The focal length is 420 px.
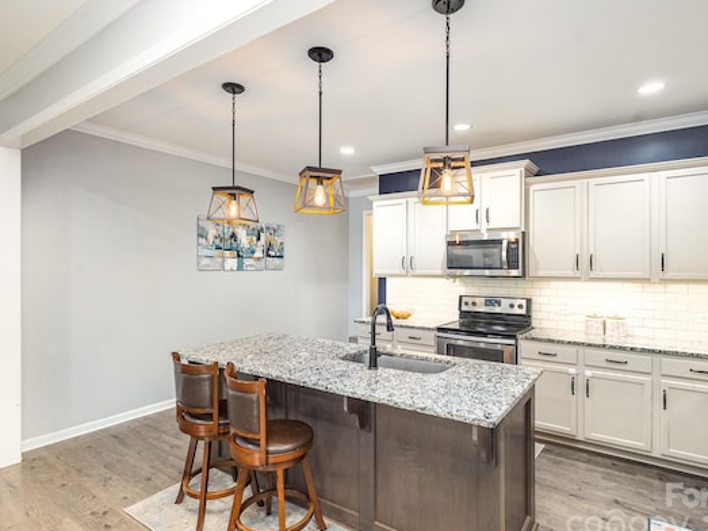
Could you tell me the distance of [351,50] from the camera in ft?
8.04

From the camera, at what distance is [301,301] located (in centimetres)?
602

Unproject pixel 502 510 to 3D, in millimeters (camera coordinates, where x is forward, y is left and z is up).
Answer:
(1831, -676, -1107)

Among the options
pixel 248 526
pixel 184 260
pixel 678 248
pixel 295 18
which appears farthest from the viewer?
pixel 184 260

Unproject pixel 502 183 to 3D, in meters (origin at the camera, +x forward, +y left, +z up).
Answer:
(3.90, -1.42, 0.77)

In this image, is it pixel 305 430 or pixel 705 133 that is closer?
pixel 305 430

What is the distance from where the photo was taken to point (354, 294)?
676 cm

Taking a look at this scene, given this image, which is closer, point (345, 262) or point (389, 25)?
point (389, 25)

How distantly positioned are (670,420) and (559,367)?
81 cm

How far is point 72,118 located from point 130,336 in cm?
224

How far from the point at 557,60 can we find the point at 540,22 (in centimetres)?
46

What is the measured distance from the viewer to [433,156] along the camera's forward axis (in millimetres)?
2100

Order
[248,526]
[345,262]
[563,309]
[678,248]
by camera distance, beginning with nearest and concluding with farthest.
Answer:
[248,526], [678,248], [563,309], [345,262]

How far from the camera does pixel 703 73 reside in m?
2.59

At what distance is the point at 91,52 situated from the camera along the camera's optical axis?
7.63 ft

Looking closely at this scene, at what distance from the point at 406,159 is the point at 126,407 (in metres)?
3.90

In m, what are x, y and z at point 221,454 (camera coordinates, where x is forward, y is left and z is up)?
(3.01, 0.95, -1.36)

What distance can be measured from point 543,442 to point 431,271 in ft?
6.29

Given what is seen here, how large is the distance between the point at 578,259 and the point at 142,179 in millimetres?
4224

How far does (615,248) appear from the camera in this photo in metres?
3.42

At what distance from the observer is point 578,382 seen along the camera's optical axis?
329 centimetres

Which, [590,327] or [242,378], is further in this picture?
[590,327]

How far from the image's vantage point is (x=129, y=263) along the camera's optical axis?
13.6 ft
